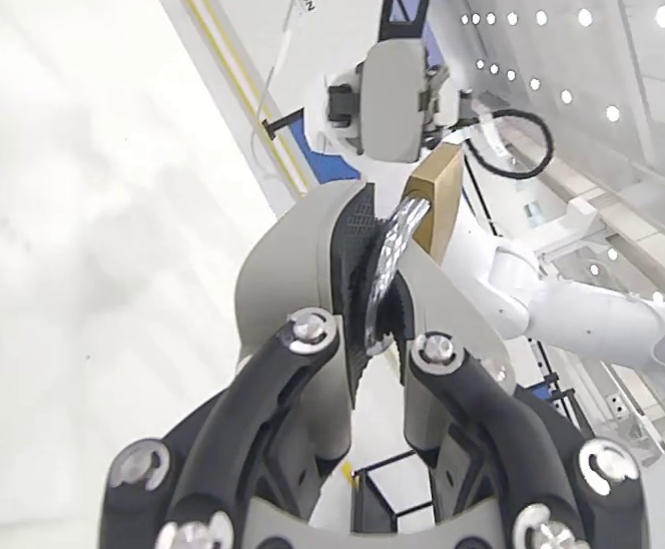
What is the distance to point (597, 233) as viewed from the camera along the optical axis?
236.02 inches

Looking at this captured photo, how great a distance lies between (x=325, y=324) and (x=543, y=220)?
704.1 cm

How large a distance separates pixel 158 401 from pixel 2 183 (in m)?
0.177

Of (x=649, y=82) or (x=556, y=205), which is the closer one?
(x=649, y=82)

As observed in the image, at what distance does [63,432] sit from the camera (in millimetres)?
285

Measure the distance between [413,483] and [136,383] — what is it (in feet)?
9.485

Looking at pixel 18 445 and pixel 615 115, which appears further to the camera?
pixel 615 115

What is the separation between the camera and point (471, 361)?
0.089 metres

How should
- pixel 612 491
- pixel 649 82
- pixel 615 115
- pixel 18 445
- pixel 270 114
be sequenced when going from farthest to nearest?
1. pixel 615 115
2. pixel 649 82
3. pixel 270 114
4. pixel 18 445
5. pixel 612 491

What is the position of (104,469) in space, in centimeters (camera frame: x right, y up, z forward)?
(-13.4, -11.5, 30.3)

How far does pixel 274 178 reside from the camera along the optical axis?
131.55 inches

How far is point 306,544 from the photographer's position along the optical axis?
65 millimetres

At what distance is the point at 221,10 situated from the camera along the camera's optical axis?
2.782 metres

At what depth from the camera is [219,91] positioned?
287.2 centimetres

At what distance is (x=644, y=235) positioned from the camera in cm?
553.2

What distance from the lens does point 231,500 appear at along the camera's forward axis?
6.9 centimetres

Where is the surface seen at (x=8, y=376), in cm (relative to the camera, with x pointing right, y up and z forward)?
(-16.7, -5.2, 26.4)

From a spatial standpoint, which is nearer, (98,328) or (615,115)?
(98,328)

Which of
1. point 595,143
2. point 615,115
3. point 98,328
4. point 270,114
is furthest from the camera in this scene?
point 595,143

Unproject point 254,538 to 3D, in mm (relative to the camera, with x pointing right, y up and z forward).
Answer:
(-10, -35, 66)

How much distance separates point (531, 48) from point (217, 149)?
23.124 feet

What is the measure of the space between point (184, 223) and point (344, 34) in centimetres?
269.0

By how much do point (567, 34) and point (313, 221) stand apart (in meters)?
6.828
